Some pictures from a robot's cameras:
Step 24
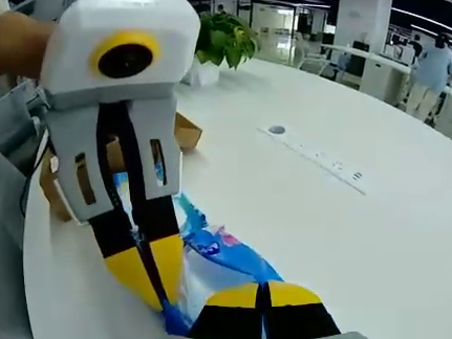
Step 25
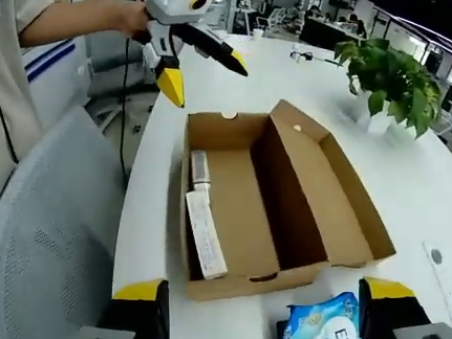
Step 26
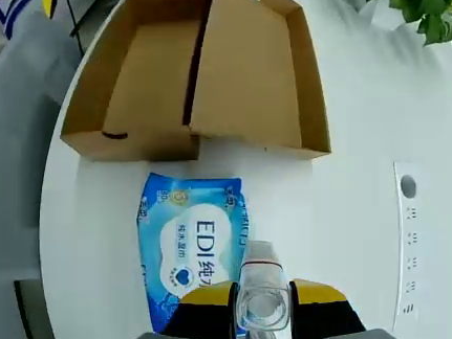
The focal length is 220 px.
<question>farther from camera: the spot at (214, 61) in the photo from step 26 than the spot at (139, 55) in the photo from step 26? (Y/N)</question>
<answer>N.</answer>
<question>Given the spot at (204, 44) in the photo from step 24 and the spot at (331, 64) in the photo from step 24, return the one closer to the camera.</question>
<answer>The spot at (204, 44) in the photo from step 24.</answer>
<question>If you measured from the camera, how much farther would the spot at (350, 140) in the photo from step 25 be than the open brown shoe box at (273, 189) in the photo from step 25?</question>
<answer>161 millimetres.</answer>
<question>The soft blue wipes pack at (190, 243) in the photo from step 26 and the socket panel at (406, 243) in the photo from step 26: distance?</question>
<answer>315 millimetres.</answer>
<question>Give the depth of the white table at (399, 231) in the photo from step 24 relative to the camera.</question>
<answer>247 millimetres.</answer>
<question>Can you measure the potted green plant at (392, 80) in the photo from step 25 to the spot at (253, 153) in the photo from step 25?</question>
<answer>420 millimetres.</answer>
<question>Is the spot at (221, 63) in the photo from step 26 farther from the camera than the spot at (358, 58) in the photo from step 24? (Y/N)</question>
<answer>N.</answer>
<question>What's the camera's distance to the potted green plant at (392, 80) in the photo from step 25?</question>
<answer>419 millimetres.</answer>
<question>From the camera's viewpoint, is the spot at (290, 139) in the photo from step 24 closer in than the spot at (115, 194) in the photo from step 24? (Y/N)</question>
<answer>N.</answer>
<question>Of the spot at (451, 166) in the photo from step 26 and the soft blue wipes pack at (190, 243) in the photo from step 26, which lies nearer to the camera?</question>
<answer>The soft blue wipes pack at (190, 243) in the photo from step 26.</answer>
